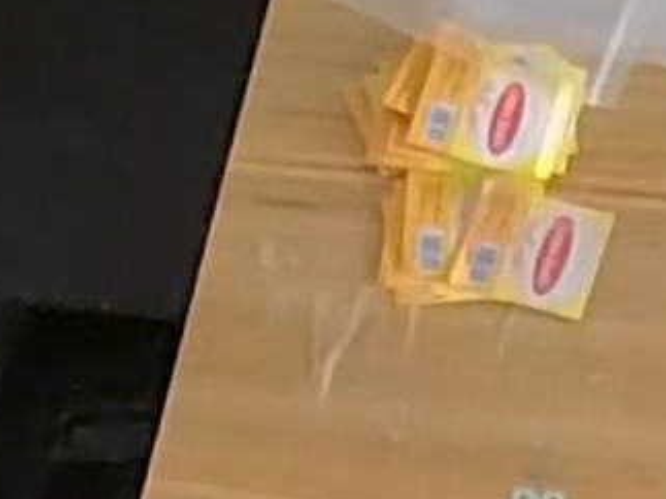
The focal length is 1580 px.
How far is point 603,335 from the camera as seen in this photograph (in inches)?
19.63

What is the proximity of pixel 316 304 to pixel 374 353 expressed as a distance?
0.03 meters

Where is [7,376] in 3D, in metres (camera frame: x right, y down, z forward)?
(-0.234, 0.093, 1.174)

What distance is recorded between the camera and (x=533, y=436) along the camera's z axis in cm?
48.4

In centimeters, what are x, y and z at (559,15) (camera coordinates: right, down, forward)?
(7.9, -8.2, 55.4)

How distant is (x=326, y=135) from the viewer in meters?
0.55

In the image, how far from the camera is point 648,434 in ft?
1.57

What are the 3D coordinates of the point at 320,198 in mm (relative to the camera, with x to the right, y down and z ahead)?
(-4, -17, 537)

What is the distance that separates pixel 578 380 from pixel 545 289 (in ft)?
0.11

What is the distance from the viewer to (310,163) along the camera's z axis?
0.54m

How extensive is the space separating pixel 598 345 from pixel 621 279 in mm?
25

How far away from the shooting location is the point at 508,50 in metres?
0.55

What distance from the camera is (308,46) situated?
564 mm

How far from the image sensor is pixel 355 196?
53.5 centimetres

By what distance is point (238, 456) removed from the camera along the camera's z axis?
490 mm
